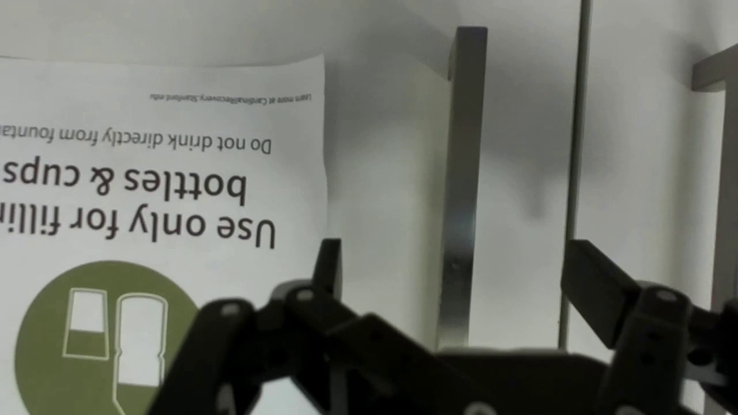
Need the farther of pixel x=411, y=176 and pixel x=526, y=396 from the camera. pixel x=411, y=176
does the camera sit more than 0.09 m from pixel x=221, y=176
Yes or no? yes
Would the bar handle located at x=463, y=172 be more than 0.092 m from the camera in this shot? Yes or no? yes
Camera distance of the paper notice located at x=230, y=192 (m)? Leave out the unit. 0.200
